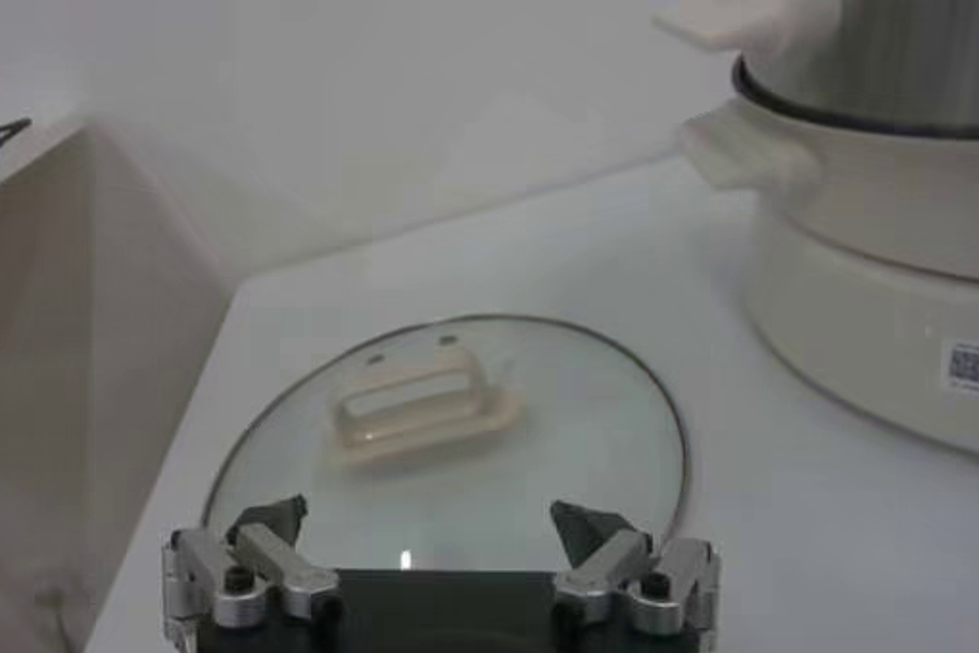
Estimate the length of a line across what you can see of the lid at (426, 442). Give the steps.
True span: about 29.1 cm
Edges: (238, 442), (686, 442)
Span in the image = 686 - 238 = 448 px
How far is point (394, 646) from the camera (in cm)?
13.6
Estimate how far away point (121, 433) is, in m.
0.823
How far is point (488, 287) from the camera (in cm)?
51.8
